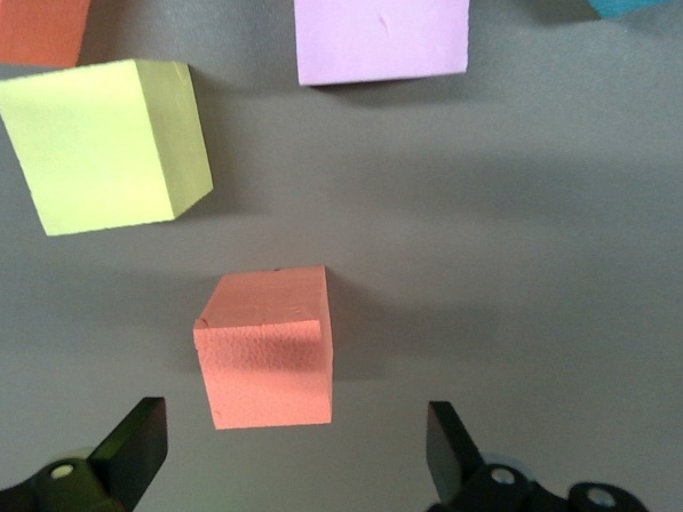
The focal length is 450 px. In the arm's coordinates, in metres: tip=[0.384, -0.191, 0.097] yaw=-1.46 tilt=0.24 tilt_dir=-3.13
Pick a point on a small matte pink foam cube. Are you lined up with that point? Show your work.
Small matte pink foam cube: pixel (264, 325)
Spot straight below the gripper: (304, 359)
Gap right in the picture ≈ -0.017 m
Gap up in the picture ≈ 0.019 m
Picture right, in the arm's axes = (cos(yaw), sin(yaw)) = (cos(-1.46), sin(-1.46)) = (0.111, -0.994)
Picture up, in the arm's axes = (-sin(yaw), cos(yaw)) = (0.994, 0.111)
Move = gap right × picture right + gap up × picture up = -0.017 × (0.111, -0.994) + 0.019 × (0.994, 0.111) = (0.017, 0.019) m
New position = tip + move = (0.384, -0.191) + (0.017, 0.019) = (0.401, -0.172) m
Length of the move = √(0.017² + 0.019²) = 0.025 m
Lined up (within 0.02 m)? 0.025 ≥ 0.02, so no
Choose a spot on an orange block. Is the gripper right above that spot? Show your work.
Orange block: pixel (13, 18)
Spot straight below the gripper: (304, 359)
Gap right in the picture ≈ -0.107 m
Gap up in the picture ≈ 0.147 m
Picture right, in the arm's axes = (cos(yaw), sin(yaw)) = (cos(-1.46), sin(-1.46)) = (0.111, -0.994)
Picture up, in the arm's axes = (-sin(yaw), cos(yaw)) = (0.994, 0.111)
Move = gap right × picture right + gap up × picture up = -0.107 × (0.111, -0.994) + 0.147 × (0.994, 0.111) = (0.134, 0.123) m
New position = tip + move = (0.384, -0.191) + (0.134, 0.123) = (0.518, -0.068) m
Length of the move = √(0.134² + 0.123²) = 0.182 m
Lined up (within 0.02 m)? 0.182 ≥ 0.02, so no
